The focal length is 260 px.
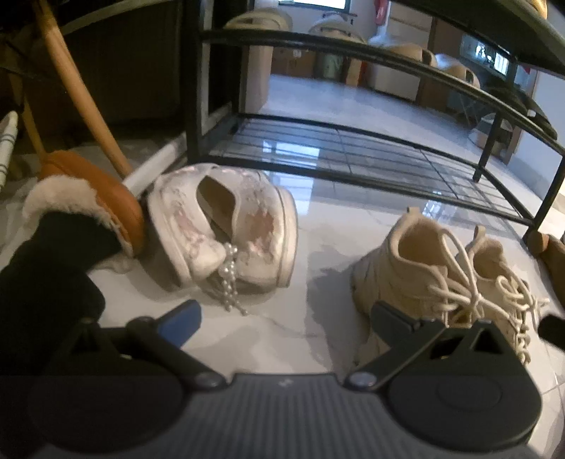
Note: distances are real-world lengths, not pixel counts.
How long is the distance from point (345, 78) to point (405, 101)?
2.414ft

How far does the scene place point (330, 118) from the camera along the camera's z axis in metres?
0.96

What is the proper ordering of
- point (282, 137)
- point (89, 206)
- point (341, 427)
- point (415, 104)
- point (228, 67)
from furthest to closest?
point (415, 104)
point (282, 137)
point (228, 67)
point (89, 206)
point (341, 427)

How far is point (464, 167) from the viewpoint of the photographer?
0.74 m

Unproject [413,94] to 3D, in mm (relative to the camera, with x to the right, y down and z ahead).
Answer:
(1318, -1451, 2115)

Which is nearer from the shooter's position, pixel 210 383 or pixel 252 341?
pixel 210 383

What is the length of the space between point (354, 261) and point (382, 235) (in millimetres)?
83

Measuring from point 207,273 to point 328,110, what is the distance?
108.0 cm

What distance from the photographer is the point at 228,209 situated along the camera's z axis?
0.32 metres

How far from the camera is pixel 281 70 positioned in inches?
92.87

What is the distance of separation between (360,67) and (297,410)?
3102mm

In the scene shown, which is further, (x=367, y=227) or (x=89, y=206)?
(x=367, y=227)

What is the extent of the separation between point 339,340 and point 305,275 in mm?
90

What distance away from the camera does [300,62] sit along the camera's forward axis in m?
2.29

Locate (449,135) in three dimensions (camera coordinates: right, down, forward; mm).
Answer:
(989, -611, 1234)

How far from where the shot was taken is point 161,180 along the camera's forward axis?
0.32m

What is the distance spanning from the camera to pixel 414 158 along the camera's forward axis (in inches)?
27.34

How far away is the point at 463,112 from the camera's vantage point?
1.94 m

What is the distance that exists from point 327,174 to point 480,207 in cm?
32.8

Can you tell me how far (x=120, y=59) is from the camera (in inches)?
15.13

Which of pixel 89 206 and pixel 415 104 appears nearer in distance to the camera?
pixel 89 206

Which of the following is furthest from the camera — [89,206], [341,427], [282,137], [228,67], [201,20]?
[282,137]

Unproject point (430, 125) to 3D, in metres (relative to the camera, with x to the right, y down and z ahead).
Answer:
(0.926, -0.706, 1.336)
